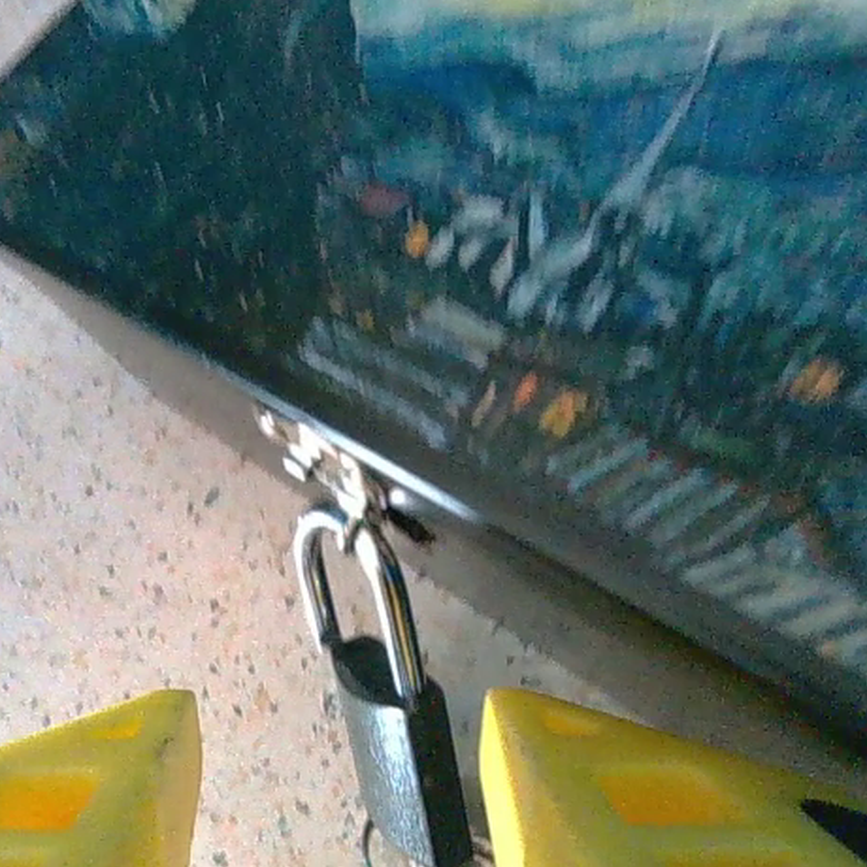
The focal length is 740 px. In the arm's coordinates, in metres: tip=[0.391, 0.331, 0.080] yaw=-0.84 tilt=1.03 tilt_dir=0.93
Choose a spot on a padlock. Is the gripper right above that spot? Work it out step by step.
Padlock: pixel (400, 749)
Where the gripper would land: (385, 752)
Offset right in the image ≈ 0.003 m
Offset up in the image ≈ 0.000 m
Image right, in the arm's axes = (cos(yaw), sin(yaw)) = (cos(-0.84), sin(-0.84)) = (0.667, -0.745)
Image up, in the arm's axes = (-sin(yaw), cos(yaw)) = (0.745, 0.667)
Move = offset right × image right + offset up × image up = 0.003 × (0.667, -0.745) + 0.000 × (0.745, 0.667) = (0.002, -0.002) m
Goal = tip + move = (0.391, 0.331) + (0.002, -0.002) = (0.393, 0.329) m
Distance to move = √(0.002² + (-0.002)²) = 0.003 m
Lined up (within 0.02 m)? 0.003 < 0.02, so yes
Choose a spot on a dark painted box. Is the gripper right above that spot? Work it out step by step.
Dark painted box: pixel (572, 219)
Where the gripper would land: (385, 752)
Offset right in the image ≈ 0.039 m
Offset up in the image ≈ 0.051 m
Image right, in the arm's axes = (cos(yaw), sin(yaw)) = (cos(-0.84), sin(-0.84)) = (0.667, -0.745)
Image up, in the arm's axes = (-sin(yaw), cos(yaw)) = (0.745, 0.667)
Move = offset right × image right + offset up × image up = 0.039 × (0.667, -0.745) + 0.051 × (0.745, 0.667) = (0.064, 0.005) m
Goal = tip + move = (0.391, 0.331) + (0.064, 0.005) = (0.455, 0.336) m
Distance to move = √(0.064² + 0.005²) = 0.064 m
Lined up (within 0.02 m)? 0.064 ≥ 0.02, so no
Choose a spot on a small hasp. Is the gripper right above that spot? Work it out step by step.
Small hasp: pixel (311, 455)
Where the gripper would land: (385, 752)
Offset right in the image ≈ 0.002 m
Offset up in the image ≈ 0.032 m
Image right, in the arm's axes = (cos(yaw), sin(yaw)) = (cos(-0.84), sin(-0.84)) = (0.667, -0.745)
Image up, in the arm's axes = (-sin(yaw), cos(yaw)) = (0.745, 0.667)
Move = offset right × image right + offset up × image up = 0.002 × (0.667, -0.745) + 0.032 × (0.745, 0.667) = (0.025, 0.020) m
Goal = tip + move = (0.391, 0.331) + (0.025, 0.020) = (0.416, 0.351) m
Distance to move = √(0.025² + 0.020²) = 0.032 m
Lined up (within 0.02 m)? 0.032 ≥ 0.02, so no
